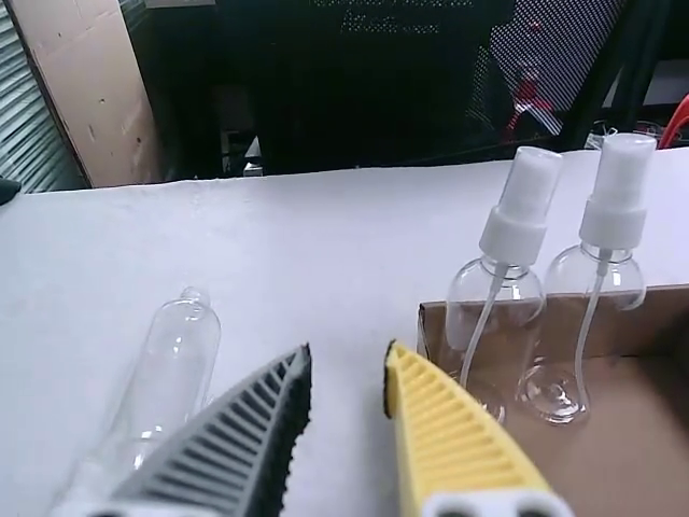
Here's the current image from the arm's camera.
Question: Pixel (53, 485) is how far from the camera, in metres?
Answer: 0.24 metres.

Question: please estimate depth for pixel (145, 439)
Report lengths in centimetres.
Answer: 26 centimetres.

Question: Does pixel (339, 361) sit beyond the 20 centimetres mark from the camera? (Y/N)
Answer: Y.

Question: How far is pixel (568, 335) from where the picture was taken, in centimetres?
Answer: 24 centimetres.

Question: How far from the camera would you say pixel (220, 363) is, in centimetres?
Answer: 30 centimetres.

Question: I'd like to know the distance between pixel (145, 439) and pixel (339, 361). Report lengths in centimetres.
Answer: 11 centimetres.

